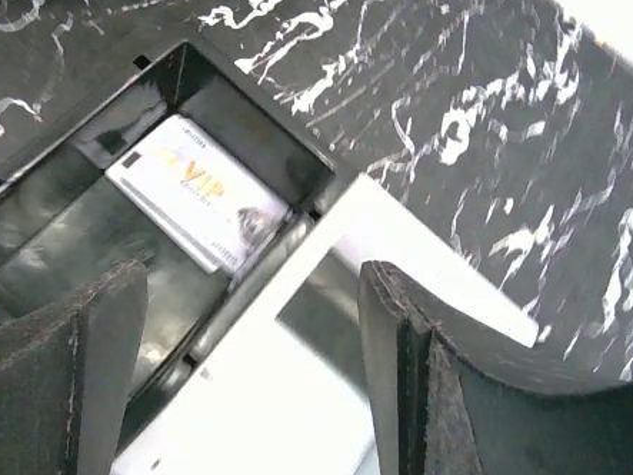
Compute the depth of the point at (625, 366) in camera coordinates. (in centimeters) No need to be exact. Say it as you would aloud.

forty centimetres

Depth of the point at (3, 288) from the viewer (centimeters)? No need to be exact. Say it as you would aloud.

twenty-nine centimetres

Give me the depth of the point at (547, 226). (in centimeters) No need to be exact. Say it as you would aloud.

forty-one centimetres

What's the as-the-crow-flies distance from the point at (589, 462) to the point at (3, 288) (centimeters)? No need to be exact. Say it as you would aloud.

thirty-one centimetres

